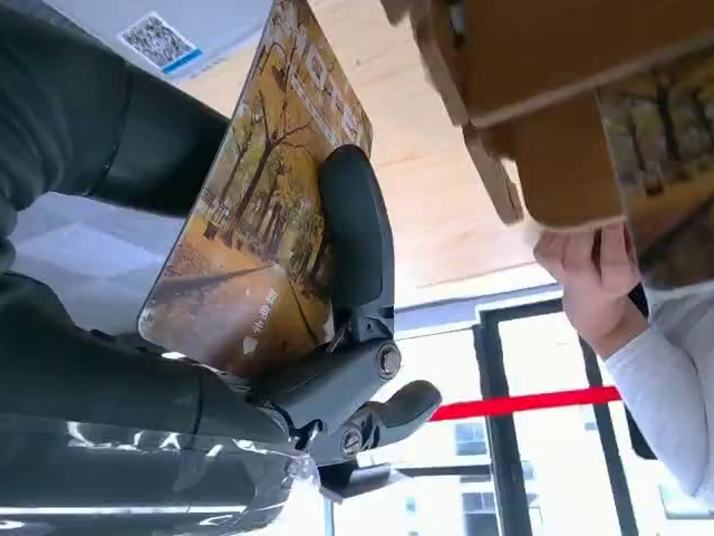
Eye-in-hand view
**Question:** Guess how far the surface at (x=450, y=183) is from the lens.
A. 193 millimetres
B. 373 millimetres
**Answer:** B

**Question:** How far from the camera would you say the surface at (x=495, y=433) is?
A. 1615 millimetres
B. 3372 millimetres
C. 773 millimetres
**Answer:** B

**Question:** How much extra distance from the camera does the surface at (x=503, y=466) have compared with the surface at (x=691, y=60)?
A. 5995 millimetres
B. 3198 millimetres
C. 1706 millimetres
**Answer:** B

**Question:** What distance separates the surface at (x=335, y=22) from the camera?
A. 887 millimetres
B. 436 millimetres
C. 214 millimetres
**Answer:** C

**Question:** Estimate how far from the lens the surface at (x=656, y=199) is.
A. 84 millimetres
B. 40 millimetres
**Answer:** A

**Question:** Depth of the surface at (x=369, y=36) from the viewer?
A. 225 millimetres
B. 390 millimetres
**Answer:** A

